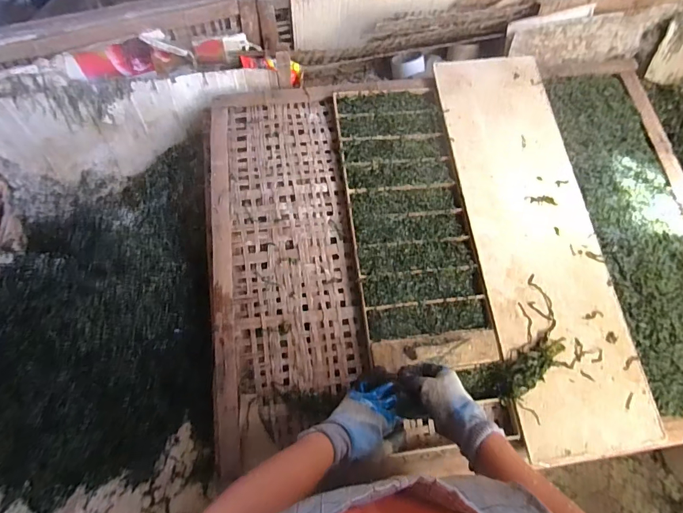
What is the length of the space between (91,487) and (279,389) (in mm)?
342

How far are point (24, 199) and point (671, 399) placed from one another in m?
1.415

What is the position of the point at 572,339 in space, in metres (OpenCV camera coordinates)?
(0.411, 0.148, 0.702)

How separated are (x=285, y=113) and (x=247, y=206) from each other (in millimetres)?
240

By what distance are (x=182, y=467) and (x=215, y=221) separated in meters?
0.436

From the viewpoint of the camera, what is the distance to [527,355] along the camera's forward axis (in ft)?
2.254

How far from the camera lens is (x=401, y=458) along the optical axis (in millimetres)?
637

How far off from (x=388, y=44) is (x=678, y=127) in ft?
2.579

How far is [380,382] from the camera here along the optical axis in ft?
2.171

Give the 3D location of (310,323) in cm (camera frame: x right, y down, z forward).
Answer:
(-5.6, 12.0, 70.5)

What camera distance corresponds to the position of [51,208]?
95.8cm

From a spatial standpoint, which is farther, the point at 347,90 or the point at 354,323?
the point at 347,90

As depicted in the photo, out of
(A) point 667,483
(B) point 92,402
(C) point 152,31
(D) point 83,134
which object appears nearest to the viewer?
(B) point 92,402

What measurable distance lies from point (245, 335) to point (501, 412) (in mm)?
468

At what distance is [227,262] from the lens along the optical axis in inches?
28.52

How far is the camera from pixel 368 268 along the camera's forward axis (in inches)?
28.85

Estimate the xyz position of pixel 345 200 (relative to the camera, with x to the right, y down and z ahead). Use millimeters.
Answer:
(9, -113, 795)

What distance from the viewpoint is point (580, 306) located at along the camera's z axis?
723 mm

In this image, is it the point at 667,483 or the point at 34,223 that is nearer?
the point at 34,223

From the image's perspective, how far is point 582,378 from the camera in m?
0.683

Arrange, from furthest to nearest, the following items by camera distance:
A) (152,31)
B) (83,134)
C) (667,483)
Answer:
(667,483) → (83,134) → (152,31)

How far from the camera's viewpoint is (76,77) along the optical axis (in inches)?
33.57

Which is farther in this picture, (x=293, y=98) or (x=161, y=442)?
(x=293, y=98)
